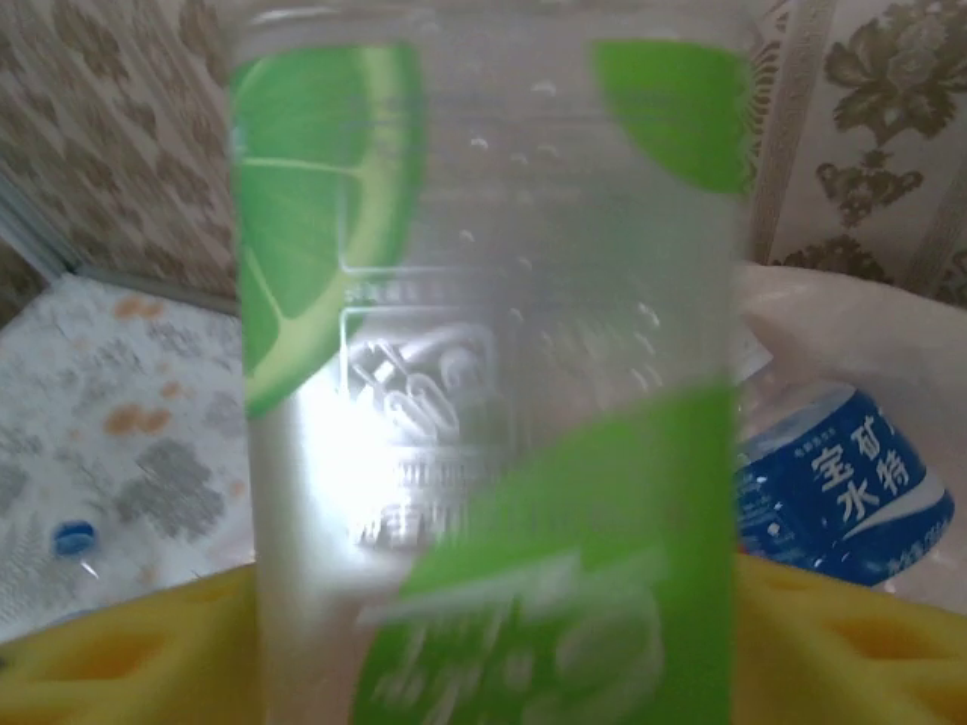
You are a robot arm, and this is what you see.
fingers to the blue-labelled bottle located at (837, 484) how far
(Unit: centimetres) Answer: 13 cm
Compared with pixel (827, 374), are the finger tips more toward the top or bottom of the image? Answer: bottom
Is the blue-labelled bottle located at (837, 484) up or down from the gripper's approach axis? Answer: down
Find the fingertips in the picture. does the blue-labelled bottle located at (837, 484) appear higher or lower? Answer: higher
